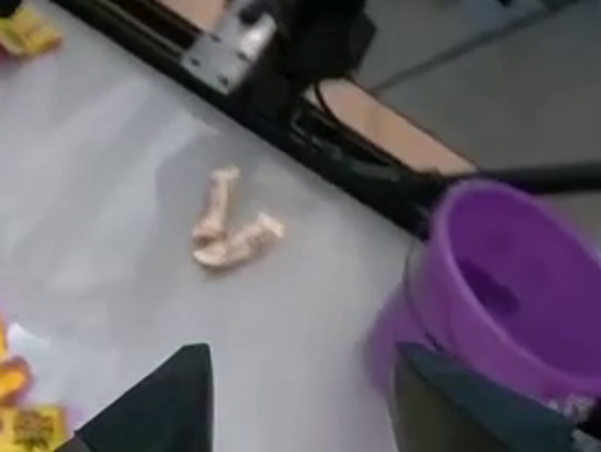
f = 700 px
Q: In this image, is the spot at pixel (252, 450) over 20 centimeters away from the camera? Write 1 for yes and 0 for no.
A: 1
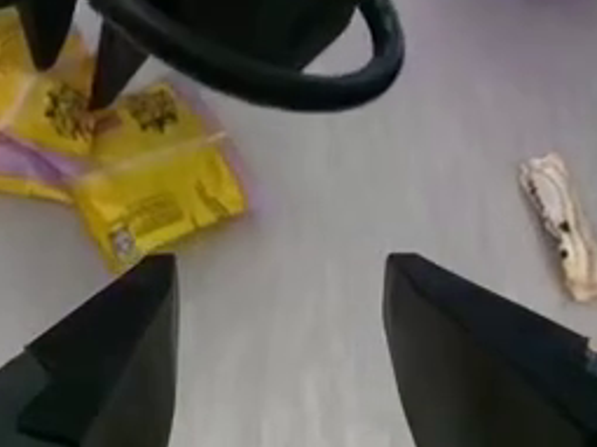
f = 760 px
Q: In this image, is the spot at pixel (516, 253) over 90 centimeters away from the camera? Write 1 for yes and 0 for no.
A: 0
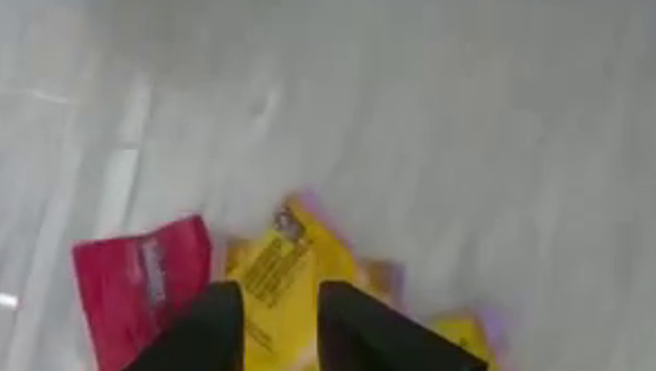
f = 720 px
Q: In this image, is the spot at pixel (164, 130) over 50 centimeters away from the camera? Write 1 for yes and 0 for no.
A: 0
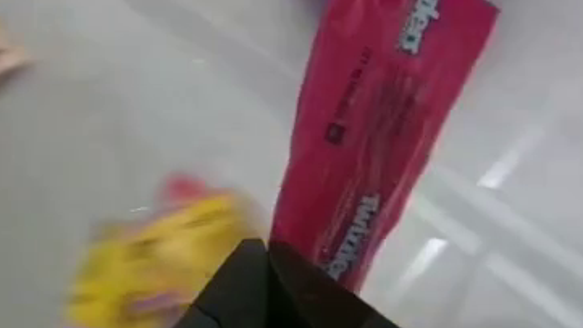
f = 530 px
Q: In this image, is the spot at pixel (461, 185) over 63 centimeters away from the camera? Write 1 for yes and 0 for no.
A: 0
